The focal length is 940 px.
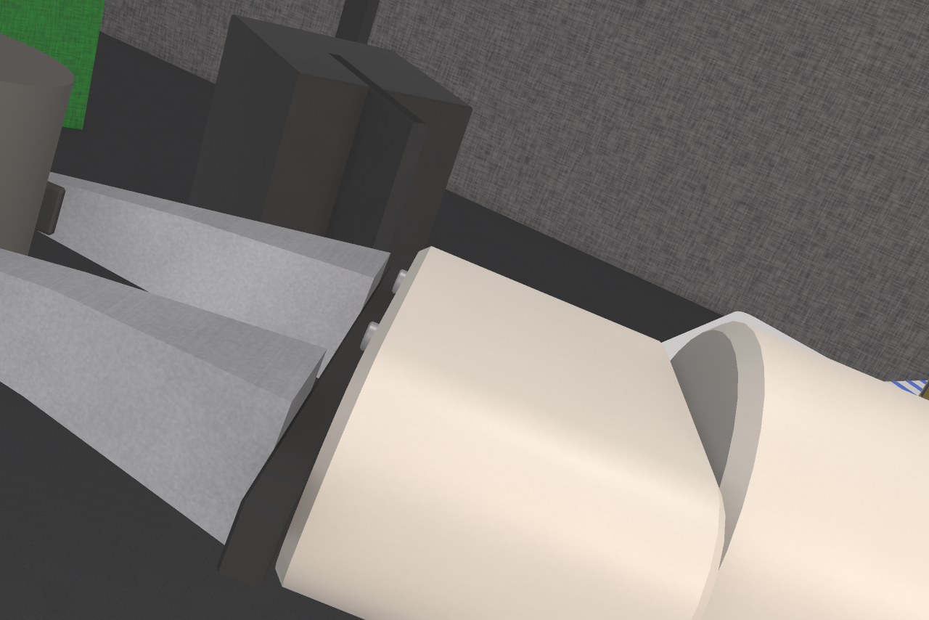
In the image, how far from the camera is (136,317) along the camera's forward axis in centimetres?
13.7

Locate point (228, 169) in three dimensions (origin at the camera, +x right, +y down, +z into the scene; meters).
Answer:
(-0.520, -0.309, 2.065)

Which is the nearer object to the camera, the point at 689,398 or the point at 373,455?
the point at 373,455

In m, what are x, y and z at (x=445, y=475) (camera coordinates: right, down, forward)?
(-0.003, 0.022, 0.126)

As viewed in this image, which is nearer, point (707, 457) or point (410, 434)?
point (410, 434)

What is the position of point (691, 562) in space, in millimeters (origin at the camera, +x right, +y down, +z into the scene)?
(31, 34, 128)

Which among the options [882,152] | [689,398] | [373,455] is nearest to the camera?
[373,455]

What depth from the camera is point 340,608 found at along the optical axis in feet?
0.45

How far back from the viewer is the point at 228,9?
3.51 metres

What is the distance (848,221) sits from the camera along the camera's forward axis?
2.97 m

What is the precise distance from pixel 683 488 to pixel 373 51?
2197 mm

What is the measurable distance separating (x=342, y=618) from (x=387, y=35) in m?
2.41

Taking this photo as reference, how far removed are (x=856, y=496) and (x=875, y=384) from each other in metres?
0.03

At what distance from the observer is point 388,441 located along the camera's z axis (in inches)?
4.96

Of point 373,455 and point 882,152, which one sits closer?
point 373,455

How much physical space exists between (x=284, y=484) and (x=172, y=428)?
23 mm

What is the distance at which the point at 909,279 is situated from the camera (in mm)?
2957

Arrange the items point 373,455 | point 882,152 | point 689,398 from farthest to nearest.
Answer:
point 882,152, point 689,398, point 373,455

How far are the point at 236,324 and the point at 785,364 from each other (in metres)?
0.09

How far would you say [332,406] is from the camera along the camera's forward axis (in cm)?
14.6

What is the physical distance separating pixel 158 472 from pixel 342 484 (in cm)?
3.0

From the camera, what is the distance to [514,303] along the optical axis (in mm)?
182

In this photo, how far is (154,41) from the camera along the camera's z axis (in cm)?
366.4
